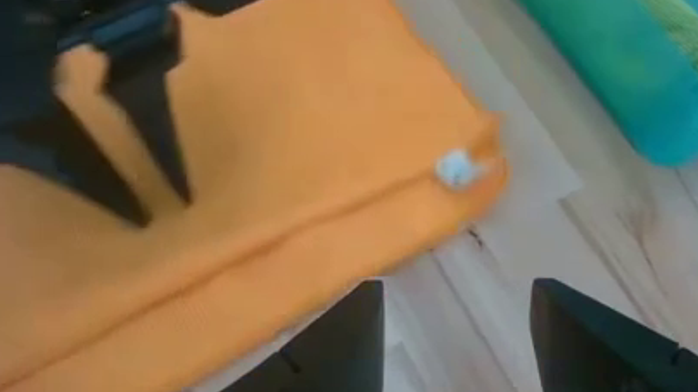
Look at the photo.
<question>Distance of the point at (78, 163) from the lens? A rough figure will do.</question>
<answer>23 centimeters, roughly.</answer>
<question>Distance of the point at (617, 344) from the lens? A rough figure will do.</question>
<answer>7 centimeters, roughly.</answer>
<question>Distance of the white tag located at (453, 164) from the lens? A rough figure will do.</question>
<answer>29 centimeters, roughly.</answer>
